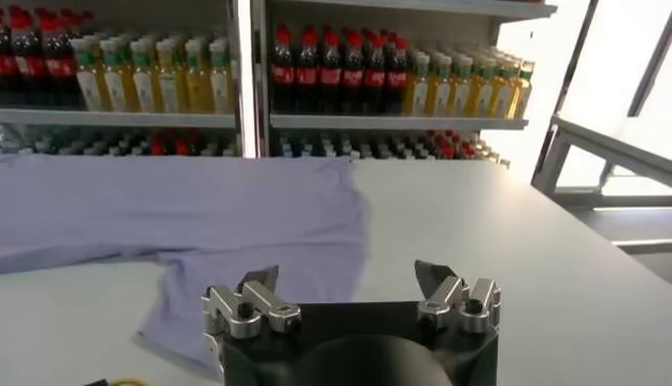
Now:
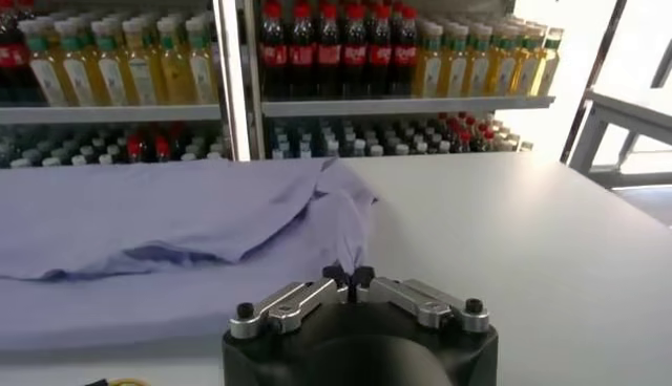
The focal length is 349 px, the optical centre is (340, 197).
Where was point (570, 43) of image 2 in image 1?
[540, 74]
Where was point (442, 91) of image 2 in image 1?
[429, 112]
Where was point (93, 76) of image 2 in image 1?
[128, 86]
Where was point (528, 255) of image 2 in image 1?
[460, 227]
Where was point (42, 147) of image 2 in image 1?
[75, 146]
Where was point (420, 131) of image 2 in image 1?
[410, 146]
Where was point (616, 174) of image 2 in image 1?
[598, 196]
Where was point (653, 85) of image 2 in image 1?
[629, 114]
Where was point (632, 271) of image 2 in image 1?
[530, 239]
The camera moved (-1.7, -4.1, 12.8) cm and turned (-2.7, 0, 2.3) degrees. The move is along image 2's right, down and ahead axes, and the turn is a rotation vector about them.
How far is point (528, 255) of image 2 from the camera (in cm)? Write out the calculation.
In image 1: (460, 227)
Lens distortion: small
Without the rotation = (460, 227) rotated by (2.7, 0, -2.3) degrees = (460, 206)
Shift in x = 460 - 528 = -68 px
Pixels from centre = 460 - 340 = 120 px
Depth = (focal length * move right - pixels from centre * move ahead) / shift = (349 * (-1.7) - 120 * 12.8) / (-68) = (-593.3 - 1536) / (-68) = -2129.3 / (-68) = 31.3 cm
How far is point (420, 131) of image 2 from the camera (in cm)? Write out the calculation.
In image 1: (410, 146)
Lens distortion: small
Without the rotation = (410, 146) rotated by (2.7, 0, -2.3) degrees = (408, 126)
Shift in x = 408 - 420 = -12 px
Pixels from centre = 408 - 340 = 68 px
Depth = (focal length * move right - pixels from centre * move ahead) / shift = (349 * (-1.7) - 68 * 12.8) / (-12) = (-593.3 - 870.4) / (-12) = -1463.7 / (-12) = 122.0 cm
